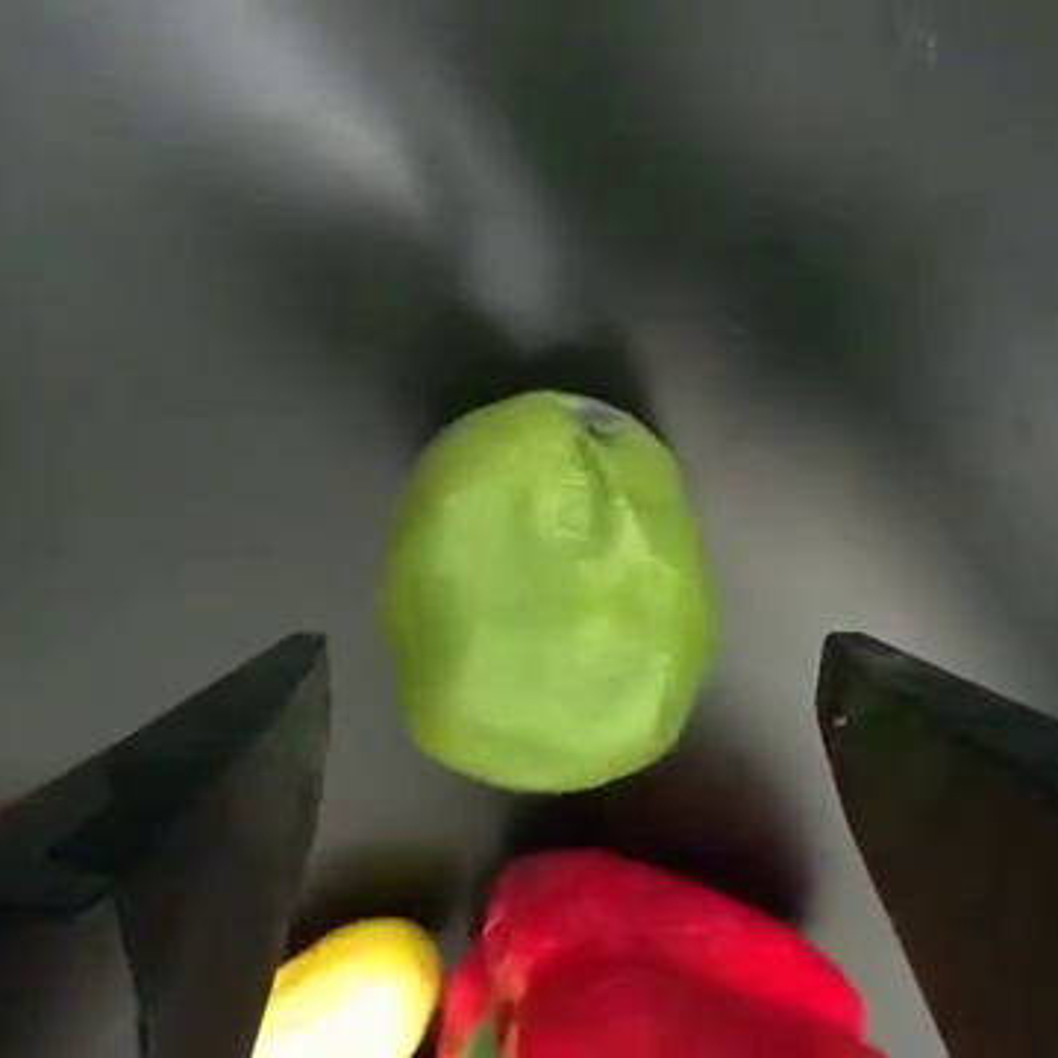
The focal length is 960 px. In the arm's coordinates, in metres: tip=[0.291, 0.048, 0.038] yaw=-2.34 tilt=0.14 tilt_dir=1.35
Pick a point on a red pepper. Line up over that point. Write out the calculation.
Red pepper: at (662, 956)
Spot straight below the gripper: (601, 681)
Offset right in the image ≈ 0.012 m
Offset up in the image ≈ -0.060 m
Image right, in the arm's axes = (cos(yaw), sin(yaw)) = (cos(-2.34), sin(-2.34)) = (-0.696, -0.718)
Image up, in the arm's axes = (-sin(yaw), cos(yaw)) = (0.718, -0.696)
Move = offset right · image right + offset up · image up = 0.012 · (-0.696, -0.718) + (-0.060) · (0.718, -0.696) = (-0.051, 0.033) m
Goal = tip + move = (0.291, 0.048) + (-0.051, 0.033) = (0.240, 0.081) m
Distance to move = √((-0.051)² + 0.033²) = 0.061 m
Lined up already (within 0.02 m)? 0.061 ≥ 0.02, so no
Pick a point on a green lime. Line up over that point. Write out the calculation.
Green lime: at (551, 592)
Spot straight below the gripper: (601, 681)
Offset right in the image ≈ -0.006 m
Offset up in the image ≈ 0.009 m
Image right, in the arm's axes = (cos(yaw), sin(yaw)) = (cos(-2.34), sin(-2.34)) = (-0.696, -0.718)
Image up, in the arm's axes = (-sin(yaw), cos(yaw)) = (0.718, -0.696)
Move = offset right · image right + offset up · image up = -0.006 · (-0.696, -0.718) + 0.009 · (0.718, -0.696) = (0.011, -0.002) m
Goal = tip + move = (0.291, 0.048) + (0.011, -0.002) = (0.302, 0.046) m
Distance to move = √(0.011² + (-0.002)²) = 0.011 m
Lined up already (within 0.02 m)? 0.011 < 0.02, so yes
